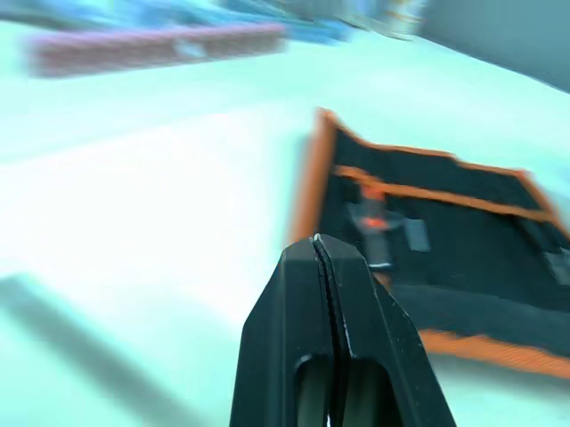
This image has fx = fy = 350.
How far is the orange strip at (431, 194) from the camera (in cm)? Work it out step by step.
Physical size ~ 15.0 cm
Edges: (335, 172), (545, 221)
Apparent size = sqrt((545 - 335)**2 + (221 - 172)**2) = 216 px
Distance = focal length * physical size / apparent size = 350 * 15.0 / 216 = 24.3 cm
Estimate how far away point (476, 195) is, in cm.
24.6
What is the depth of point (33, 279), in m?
0.14
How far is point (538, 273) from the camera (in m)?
0.20
